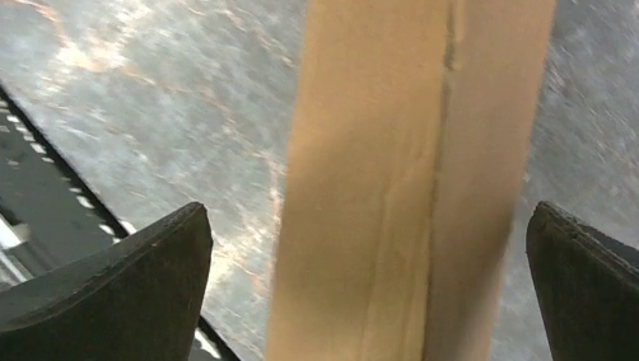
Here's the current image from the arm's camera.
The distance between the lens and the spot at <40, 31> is 33 cm.
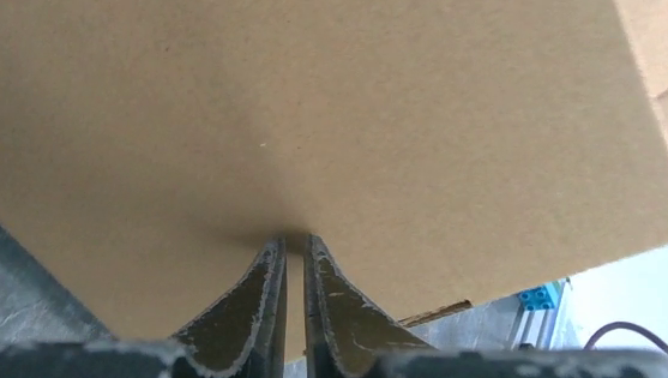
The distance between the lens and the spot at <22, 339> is 18 cm.
